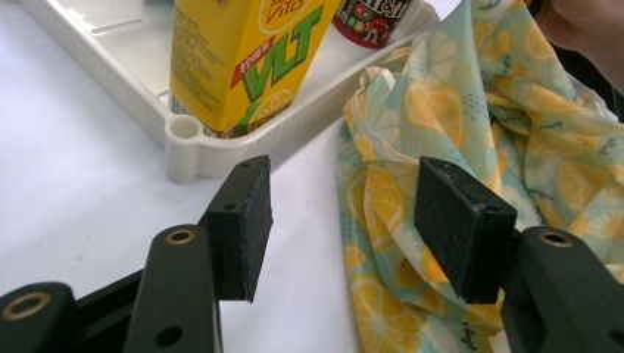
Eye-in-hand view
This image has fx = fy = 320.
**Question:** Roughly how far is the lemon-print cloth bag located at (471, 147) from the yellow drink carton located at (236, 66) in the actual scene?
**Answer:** 11.9 cm

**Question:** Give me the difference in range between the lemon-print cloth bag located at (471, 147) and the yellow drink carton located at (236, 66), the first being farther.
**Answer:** 2.8 cm

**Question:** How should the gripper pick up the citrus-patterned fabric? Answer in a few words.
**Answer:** Pinch a fold and lift gently.

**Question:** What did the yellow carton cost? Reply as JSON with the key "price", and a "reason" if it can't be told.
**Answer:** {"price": null, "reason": "The photo doesn't show what the carton cost."}

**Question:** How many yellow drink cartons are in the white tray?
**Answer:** There is one yellow drink carton in the tray.

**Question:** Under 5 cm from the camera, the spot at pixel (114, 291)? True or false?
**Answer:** false

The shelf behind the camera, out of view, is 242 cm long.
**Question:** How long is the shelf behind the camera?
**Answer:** The shelf behind the camera is 242 cm long.

